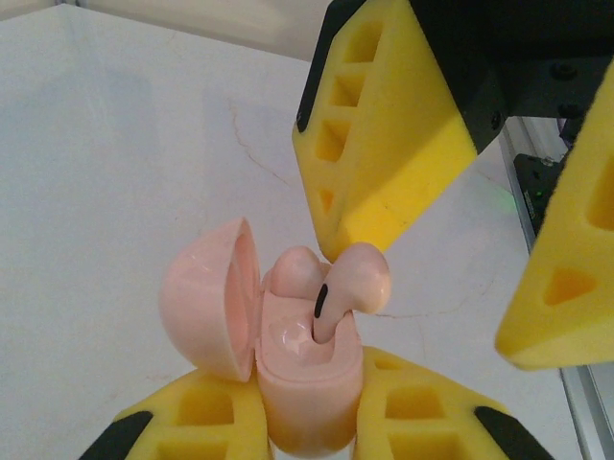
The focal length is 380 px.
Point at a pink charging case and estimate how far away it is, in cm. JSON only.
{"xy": [224, 320], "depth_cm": 6.1}
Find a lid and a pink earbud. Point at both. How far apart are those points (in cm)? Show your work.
Lid: at (209, 296), depth ≈ 6.3 cm
Pink earbud: at (357, 283), depth ≈ 7.6 cm
Offset across the image ≈ 2.6 cm
Depth offset = 7.6 − 6.3 = 1.3 cm
Straight-line distance = √(offset across the image² + depth offset²) = √(2.6² + 1.3²) = 2.9 cm
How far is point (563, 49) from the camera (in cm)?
9.7
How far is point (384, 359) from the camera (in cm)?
7.8
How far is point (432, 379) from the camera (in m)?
0.070
